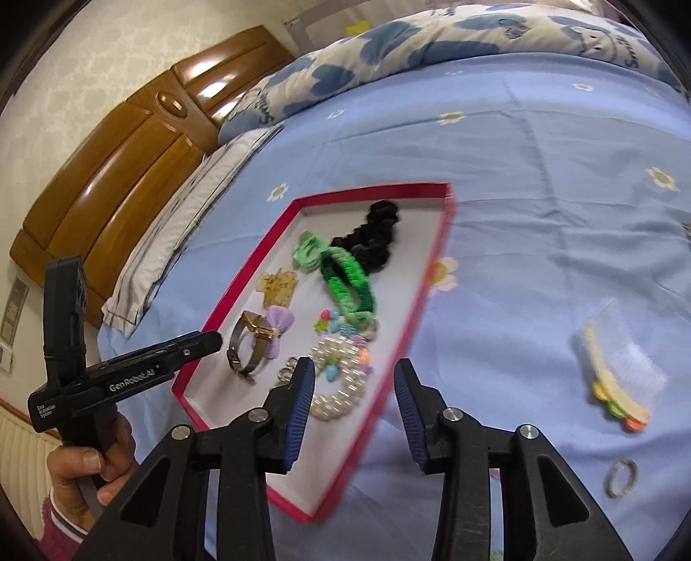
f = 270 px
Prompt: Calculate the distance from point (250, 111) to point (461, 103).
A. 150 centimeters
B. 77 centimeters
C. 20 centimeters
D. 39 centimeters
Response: B

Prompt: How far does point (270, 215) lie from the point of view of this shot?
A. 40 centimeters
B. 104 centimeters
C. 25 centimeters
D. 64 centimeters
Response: A

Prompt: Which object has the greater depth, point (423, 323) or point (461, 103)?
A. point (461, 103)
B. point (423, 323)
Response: A

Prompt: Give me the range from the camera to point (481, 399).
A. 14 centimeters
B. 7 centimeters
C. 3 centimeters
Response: A

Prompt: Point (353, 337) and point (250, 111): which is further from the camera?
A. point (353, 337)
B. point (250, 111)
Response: B

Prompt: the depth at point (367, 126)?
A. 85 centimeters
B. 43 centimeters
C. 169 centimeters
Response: B

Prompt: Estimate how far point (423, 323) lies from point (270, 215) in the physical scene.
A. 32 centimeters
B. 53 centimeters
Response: A

